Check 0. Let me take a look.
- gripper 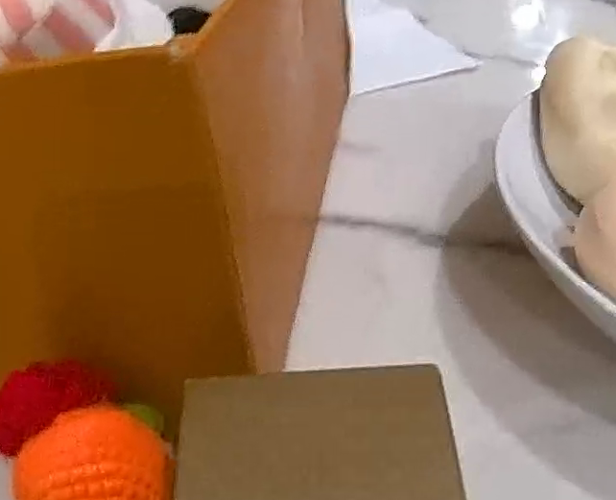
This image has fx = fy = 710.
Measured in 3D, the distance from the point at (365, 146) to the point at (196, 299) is 6.9 inches.
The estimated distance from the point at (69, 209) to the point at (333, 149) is 6.8 inches.
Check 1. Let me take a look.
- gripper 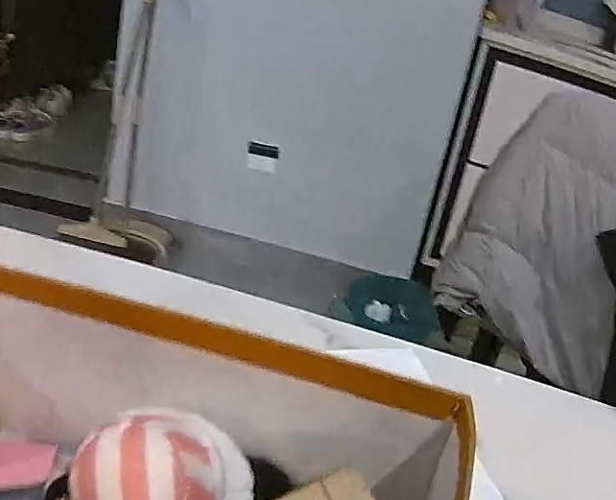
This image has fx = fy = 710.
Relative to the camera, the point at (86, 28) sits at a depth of 126.1 inches.
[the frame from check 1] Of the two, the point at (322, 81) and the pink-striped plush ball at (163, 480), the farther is the point at (322, 81).
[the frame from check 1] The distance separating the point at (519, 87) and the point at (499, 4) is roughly 12.4 inches.
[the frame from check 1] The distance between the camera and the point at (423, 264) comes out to 79.9 inches.
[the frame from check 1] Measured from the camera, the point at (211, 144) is 76.8 inches away.
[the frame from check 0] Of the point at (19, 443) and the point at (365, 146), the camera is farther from the point at (365, 146).
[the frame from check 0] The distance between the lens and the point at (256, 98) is 6.9 inches.
